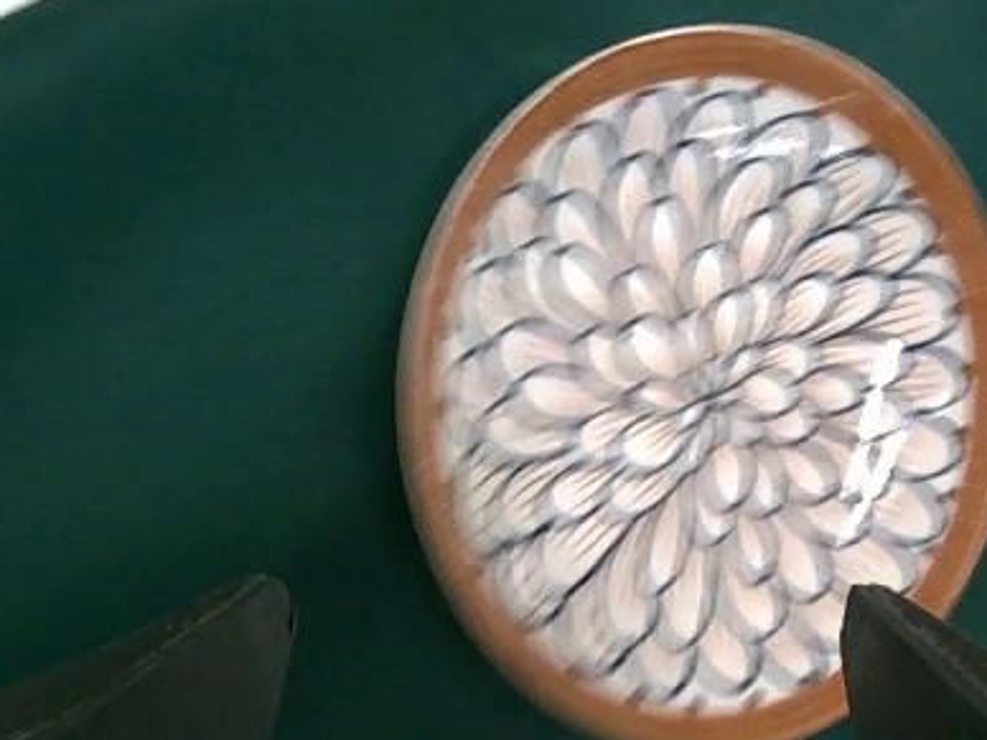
If a marble started at the cloth at column 115, row 235 and rolled straight toward the left edge of the photo, would it cross the photo's centre line? Answer: no
Does the plate at column 708, row 342 come before or after the image centre in a left-to-right scan? Answer: after
Looking at this photo directly, which side of the picture is the plate at column 708, row 342 on, right or left? Answer: right
Compared with the right side of the image, does the left side show less or more of the cloth at column 115, row 235? Answer: more
